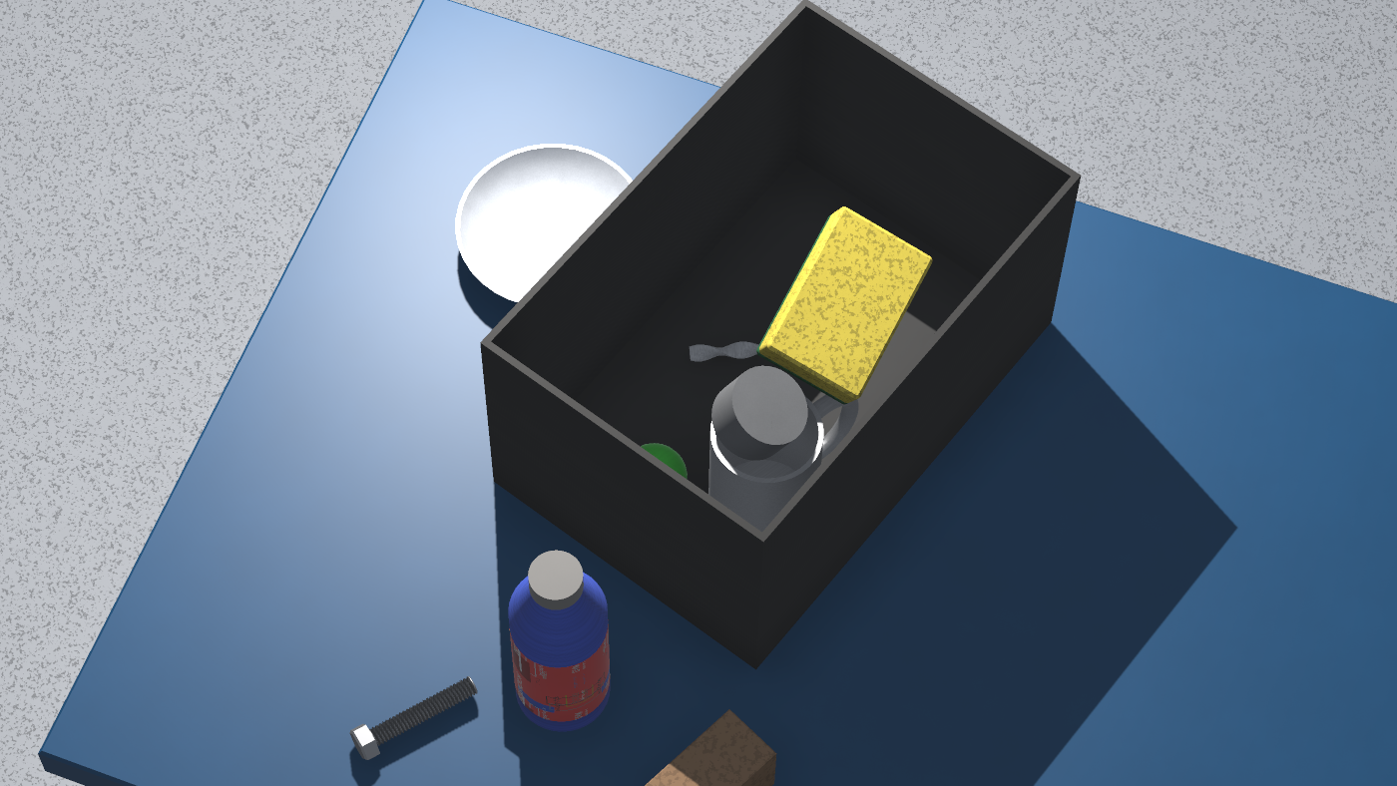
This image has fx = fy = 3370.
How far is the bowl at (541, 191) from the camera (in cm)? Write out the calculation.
Real span ~ 11.0 cm
Edge pixels: (469, 268), (583, 147)
Span in pixels = sqrt((583 - 469)**2 + (268 - 147)**2) = 166 px
Depth = focal length * real span / span in pixels = 3370 * 11.0 / 166 = 223.3 cm
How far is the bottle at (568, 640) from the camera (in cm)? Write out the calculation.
Real span ~ 5.4 cm
Edge pixels: (511, 644), (607, 638)
Span in pixels = sqrt((607 - 511)**2 + (644 - 638)**2) = 96 px
Depth = focal length * real span / span in pixels = 3370 * 5.4 / 96 = 189.6 cm
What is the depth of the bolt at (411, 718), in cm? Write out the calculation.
Real span ~ 7.8 cm
Edge pixels: (355, 746), (475, 687)
Span in pixels = sqrt((475 - 355)**2 + (746 - 687)**2) = 134 px
Depth = focal length * real span / span in pixels = 3370 * 7.8 / 134 = 196.2 cm
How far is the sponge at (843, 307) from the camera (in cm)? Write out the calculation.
Real span ~ 10.0 cm
Edge pixels: (803, 381), (885, 231)
Span in pixels = sqrt((885 - 803)**2 + (381 - 231)**2) = 171 px
Depth = focal length * real span / span in pixels = 3370 * 10.0 / 171 = 197.1 cm
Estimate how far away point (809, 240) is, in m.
2.11
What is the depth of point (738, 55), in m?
3.21
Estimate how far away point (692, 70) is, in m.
3.20
